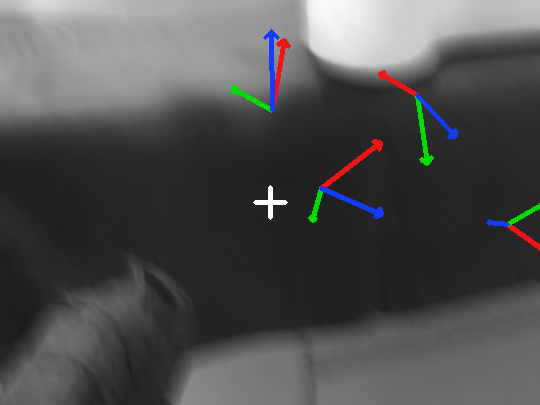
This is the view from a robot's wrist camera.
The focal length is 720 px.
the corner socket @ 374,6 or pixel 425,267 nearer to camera the corner socket @ 374,6
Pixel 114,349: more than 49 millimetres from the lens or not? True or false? true
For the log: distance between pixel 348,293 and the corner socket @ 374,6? ~140 millimetres
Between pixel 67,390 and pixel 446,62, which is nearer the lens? pixel 67,390
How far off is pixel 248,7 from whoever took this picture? ~359 millimetres
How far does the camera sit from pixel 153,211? ~308 millimetres
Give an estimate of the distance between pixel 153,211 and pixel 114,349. ~230 millimetres
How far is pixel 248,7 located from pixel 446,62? ~105 millimetres
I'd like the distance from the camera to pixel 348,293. ~351 millimetres
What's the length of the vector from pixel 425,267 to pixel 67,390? ~295 millimetres
